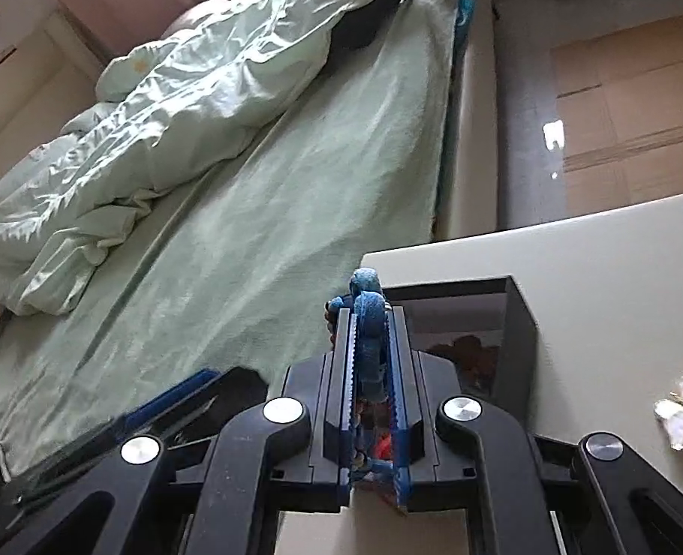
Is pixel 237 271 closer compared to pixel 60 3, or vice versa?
pixel 237 271

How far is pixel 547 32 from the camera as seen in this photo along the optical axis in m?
1.16

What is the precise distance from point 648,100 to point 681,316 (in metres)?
0.88

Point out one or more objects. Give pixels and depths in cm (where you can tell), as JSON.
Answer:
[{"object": "box", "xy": [508, 325], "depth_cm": 21.6}, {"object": "bracelet", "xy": [365, 310]}]

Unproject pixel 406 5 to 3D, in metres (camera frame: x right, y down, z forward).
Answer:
(0.111, -0.472, 0.700)

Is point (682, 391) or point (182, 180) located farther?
point (182, 180)

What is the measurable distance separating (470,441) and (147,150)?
80.0 centimetres

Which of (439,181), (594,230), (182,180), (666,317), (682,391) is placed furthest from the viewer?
(182,180)

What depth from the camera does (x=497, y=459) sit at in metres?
0.07

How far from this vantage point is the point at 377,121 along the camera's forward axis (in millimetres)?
525

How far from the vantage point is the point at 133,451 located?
7.0 cm

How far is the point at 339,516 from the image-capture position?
0.27 m

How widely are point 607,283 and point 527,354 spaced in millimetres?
70

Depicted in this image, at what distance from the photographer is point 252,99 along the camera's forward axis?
664 millimetres

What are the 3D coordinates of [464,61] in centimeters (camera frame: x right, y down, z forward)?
(24.5, -42.6, 82.1)

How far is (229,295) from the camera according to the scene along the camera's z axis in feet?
1.55

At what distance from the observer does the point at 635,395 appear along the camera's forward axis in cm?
20.4

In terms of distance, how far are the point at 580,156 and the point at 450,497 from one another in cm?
97.0
